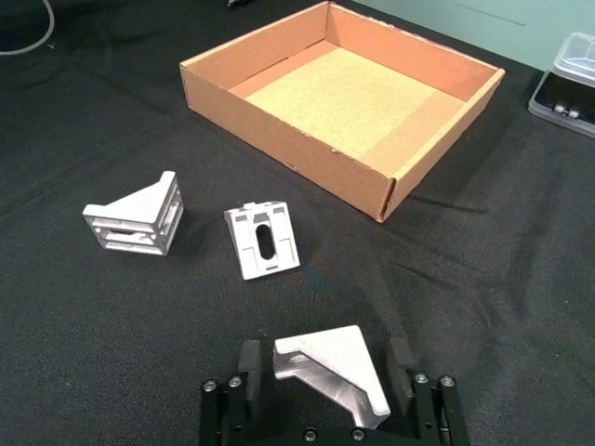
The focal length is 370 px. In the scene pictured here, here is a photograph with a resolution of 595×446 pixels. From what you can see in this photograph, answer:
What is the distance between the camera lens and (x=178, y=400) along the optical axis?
0.568 ft

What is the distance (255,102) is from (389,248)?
0.184 metres

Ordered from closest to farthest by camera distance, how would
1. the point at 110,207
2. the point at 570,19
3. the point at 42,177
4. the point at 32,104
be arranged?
the point at 110,207 → the point at 42,177 → the point at 32,104 → the point at 570,19

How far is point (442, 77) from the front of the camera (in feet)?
1.191

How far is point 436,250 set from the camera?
0.242m

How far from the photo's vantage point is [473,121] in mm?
342

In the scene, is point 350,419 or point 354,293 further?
point 354,293

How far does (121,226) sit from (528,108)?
0.386m

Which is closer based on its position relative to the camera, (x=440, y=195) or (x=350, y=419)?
(x=350, y=419)

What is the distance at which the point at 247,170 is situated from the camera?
10.86 inches

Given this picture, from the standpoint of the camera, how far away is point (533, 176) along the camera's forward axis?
0.976ft

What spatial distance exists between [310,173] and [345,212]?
0.039 metres

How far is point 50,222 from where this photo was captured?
0.233 m

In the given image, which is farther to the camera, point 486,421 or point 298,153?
point 298,153

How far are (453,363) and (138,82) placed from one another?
34.4cm

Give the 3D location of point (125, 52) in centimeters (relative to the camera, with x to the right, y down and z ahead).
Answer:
(-17.6, -17.7, 37.4)

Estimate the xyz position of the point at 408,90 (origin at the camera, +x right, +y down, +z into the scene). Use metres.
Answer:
(0.112, -0.133, 0.365)

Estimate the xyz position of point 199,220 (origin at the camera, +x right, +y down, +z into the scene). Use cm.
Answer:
(-6.4, -0.2, 24.2)

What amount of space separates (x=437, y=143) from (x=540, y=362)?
0.482 feet

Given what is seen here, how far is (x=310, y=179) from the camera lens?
272mm

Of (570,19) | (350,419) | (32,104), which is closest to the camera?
(350,419)

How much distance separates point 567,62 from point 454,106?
95mm

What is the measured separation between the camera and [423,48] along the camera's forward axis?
35.9 cm
